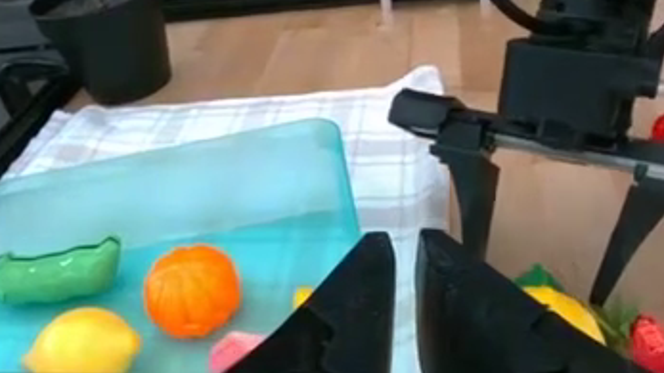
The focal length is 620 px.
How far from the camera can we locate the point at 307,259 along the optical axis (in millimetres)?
383

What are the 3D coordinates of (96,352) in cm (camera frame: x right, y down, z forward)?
(-11.4, 8.1, 30.8)

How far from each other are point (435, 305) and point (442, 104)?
24.8 cm

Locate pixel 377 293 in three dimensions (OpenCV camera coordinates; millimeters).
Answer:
(6, 14, 80)

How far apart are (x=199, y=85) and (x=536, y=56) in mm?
391

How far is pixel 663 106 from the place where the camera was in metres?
0.452

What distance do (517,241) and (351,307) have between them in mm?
315

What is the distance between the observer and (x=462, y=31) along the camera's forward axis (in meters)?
0.600

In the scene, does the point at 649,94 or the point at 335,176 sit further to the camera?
the point at 335,176

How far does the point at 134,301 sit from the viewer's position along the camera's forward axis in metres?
0.378

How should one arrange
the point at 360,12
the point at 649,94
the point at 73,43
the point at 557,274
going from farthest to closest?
the point at 360,12 > the point at 73,43 > the point at 557,274 > the point at 649,94

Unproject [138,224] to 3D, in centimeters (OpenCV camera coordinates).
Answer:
(-12.6, 2.5, 41.1)

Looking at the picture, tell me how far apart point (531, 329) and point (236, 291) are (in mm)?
291

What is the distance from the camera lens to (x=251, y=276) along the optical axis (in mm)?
380

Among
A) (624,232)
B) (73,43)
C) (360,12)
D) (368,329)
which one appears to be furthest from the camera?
(360,12)

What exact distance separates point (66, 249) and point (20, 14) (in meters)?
3.416

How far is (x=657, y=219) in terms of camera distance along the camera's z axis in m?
0.290

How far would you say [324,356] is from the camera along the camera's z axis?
0.064 meters

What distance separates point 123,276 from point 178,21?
424 mm

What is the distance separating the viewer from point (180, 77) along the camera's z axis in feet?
2.023

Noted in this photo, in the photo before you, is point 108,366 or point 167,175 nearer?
point 108,366

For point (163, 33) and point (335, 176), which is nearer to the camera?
point (335, 176)

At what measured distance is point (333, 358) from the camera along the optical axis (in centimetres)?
6.4
